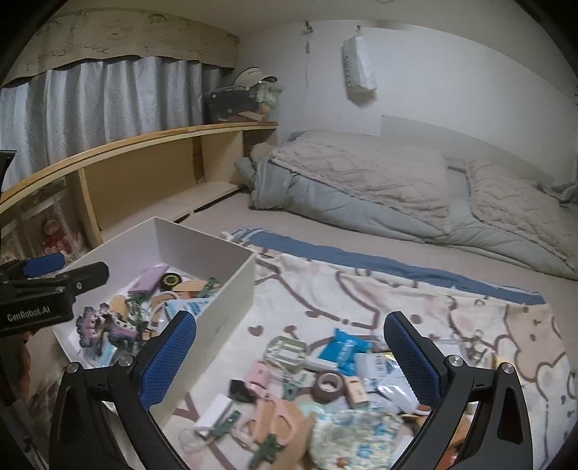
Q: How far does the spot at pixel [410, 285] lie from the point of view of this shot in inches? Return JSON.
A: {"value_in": 16.1}
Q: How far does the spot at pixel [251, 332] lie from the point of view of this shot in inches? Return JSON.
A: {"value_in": 13.7}
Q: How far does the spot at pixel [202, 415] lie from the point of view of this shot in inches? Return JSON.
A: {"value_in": 8.3}
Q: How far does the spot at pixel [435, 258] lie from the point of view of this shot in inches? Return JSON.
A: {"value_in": 22.2}
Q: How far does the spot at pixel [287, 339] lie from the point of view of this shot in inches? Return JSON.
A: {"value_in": 12.6}
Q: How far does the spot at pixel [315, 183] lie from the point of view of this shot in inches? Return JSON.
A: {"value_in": 28.5}
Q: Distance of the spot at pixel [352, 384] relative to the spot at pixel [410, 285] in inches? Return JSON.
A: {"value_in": 10.1}
